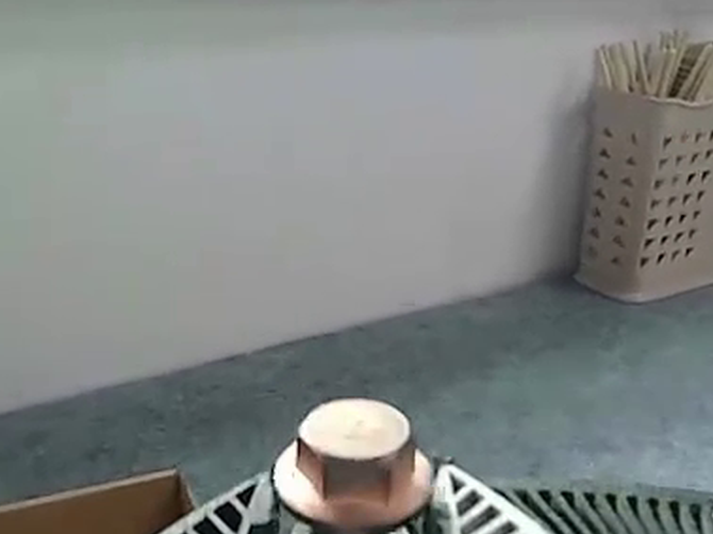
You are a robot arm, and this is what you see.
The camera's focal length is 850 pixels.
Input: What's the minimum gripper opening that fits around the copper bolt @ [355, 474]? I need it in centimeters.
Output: 2 cm
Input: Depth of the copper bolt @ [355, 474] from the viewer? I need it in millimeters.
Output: 110 mm
